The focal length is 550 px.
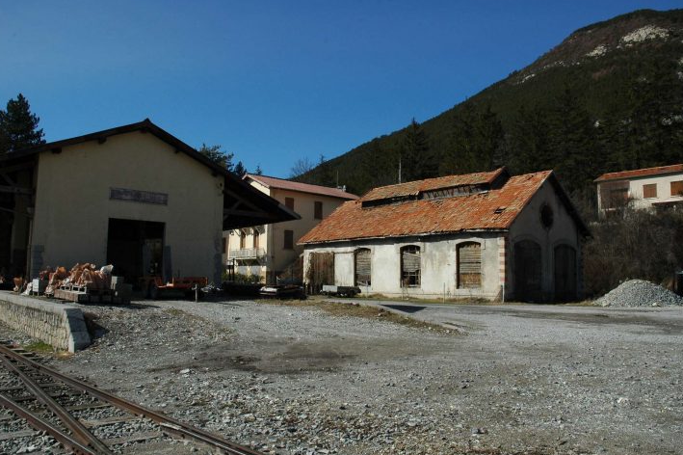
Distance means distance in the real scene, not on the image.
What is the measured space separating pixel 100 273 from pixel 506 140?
5082 centimetres

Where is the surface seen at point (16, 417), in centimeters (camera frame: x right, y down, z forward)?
(-361, 212, 615)

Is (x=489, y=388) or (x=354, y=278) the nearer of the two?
(x=489, y=388)

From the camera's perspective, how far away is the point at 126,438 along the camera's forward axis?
5.33 m

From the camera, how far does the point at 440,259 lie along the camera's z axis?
90.2 feet

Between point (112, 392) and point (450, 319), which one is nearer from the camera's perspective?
point (112, 392)

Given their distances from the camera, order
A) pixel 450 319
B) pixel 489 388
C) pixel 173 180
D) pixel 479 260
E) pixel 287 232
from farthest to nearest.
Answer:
1. pixel 287 232
2. pixel 479 260
3. pixel 173 180
4. pixel 450 319
5. pixel 489 388

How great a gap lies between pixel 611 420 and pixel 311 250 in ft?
96.1

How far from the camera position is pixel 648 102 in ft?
168

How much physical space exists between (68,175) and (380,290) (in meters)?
16.7

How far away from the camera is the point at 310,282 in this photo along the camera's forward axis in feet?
109

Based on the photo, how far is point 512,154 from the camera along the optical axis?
55.5 meters

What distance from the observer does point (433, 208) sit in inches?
1194

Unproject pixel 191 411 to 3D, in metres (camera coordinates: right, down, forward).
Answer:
(-1.72, 2.10, 6.35)

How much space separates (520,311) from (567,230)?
1203cm

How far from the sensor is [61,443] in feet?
17.0

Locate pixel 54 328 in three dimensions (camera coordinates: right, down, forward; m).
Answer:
(-6.06, 2.12, 11.67)

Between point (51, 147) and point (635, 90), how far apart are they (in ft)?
171

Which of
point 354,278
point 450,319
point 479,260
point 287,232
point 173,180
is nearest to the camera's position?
point 450,319

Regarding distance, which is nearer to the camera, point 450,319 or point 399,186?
point 450,319

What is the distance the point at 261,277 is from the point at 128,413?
122 feet

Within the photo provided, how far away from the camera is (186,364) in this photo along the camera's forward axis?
30.1 ft

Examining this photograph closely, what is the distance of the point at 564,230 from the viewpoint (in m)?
29.2
